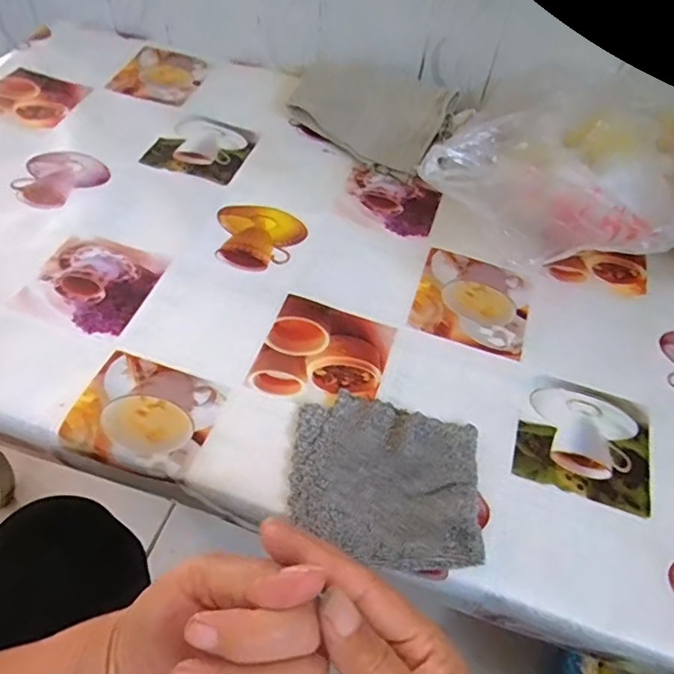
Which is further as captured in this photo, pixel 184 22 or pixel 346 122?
pixel 184 22

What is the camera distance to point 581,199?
427mm

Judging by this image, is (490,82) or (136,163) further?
(490,82)

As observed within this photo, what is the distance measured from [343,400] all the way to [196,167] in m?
0.308

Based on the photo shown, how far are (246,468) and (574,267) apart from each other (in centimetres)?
35.5

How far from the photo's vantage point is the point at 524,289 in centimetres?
50.9

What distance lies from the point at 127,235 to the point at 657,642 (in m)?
0.505

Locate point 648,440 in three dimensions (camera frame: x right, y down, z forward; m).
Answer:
(0.238, 0.079, 0.429)

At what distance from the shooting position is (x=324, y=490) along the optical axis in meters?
0.375

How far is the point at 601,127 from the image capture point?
46.7cm

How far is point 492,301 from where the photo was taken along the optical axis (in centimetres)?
50.1

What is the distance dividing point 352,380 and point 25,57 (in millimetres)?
557

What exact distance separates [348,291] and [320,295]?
0.082 ft

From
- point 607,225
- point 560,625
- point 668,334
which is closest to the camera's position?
point 560,625

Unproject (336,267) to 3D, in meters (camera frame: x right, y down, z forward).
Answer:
(0.000, -0.063, 0.509)

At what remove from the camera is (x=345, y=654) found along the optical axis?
0.213 m

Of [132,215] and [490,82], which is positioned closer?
[132,215]

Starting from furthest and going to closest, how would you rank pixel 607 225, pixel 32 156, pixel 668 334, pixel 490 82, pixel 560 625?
pixel 490 82, pixel 32 156, pixel 668 334, pixel 607 225, pixel 560 625

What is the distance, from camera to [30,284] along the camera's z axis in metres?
0.470

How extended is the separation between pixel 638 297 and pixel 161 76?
57.1 cm

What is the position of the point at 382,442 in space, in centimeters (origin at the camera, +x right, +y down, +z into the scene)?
(3.2, 7.4, 39.4)

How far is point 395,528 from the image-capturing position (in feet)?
1.187

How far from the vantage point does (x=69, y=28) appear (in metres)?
0.699
